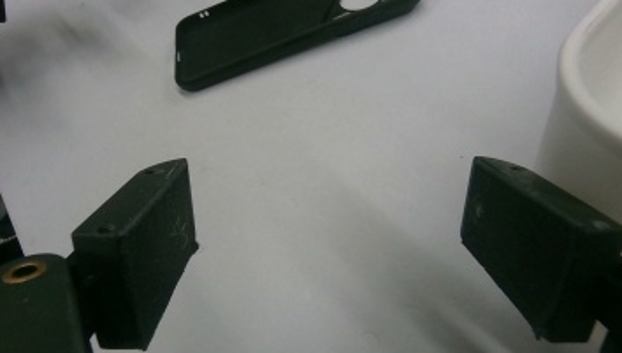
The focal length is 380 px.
From this vantage point, how far off is the case at (x=296, y=27) (m)? A rough figure will do. Format: JSON
=> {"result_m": 0.26}
What's farther from the viewpoint: the spot at (x=322, y=90) or the spot at (x=162, y=100)? Format: JSON
=> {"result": "spot at (x=162, y=100)"}
What's the difference between how far the spot at (x=195, y=125) is and how far the spot at (x=234, y=248) is from the camera (m)? A rough figure will do. Format: JSON
=> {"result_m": 0.06}
Need depth of the spot at (x=303, y=72) from the camera. [m] A rough figure will do. Format: JSON
=> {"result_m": 0.23}
How far does the spot at (x=130, y=295) lie from the point of view of this shot (m)? A rough figure will do. Format: JSON
=> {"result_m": 0.07}
